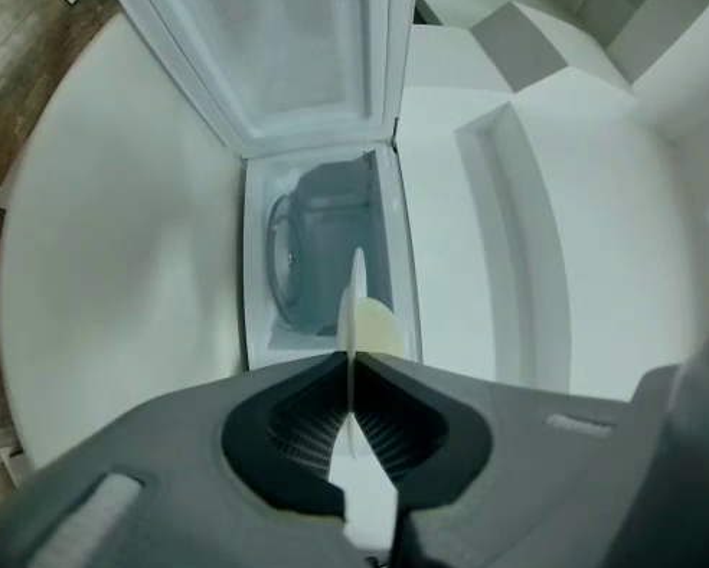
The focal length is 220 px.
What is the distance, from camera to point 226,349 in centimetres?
26.8

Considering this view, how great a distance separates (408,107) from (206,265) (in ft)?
2.24

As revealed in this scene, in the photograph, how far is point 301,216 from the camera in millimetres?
518

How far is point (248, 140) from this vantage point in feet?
0.80

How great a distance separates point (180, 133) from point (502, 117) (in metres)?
0.89

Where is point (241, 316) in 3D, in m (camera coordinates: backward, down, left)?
(-0.303, 0.051, 0.166)

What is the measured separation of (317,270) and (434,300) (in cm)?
35.4

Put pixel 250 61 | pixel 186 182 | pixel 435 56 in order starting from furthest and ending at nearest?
pixel 435 56
pixel 186 182
pixel 250 61

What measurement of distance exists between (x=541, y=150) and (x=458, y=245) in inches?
15.81

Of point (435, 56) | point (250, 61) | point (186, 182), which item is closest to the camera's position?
point (250, 61)

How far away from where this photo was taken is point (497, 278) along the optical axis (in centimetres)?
62.3

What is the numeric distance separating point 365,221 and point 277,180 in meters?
0.26

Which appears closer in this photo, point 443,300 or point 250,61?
point 250,61

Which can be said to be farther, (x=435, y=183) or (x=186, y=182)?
(x=435, y=183)

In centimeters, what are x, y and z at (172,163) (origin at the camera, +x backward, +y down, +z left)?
(-16.5, -11.9, 19.4)

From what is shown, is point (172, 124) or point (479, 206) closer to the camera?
point (172, 124)

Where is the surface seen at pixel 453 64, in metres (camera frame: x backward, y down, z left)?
(-0.439, -0.682, -0.320)

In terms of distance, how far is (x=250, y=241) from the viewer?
0.958ft

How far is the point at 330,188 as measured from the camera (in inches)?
18.16

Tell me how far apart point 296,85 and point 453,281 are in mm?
622

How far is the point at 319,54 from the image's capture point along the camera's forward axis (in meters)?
0.15

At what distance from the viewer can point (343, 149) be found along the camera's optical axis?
0.944 feet

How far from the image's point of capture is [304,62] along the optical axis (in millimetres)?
154
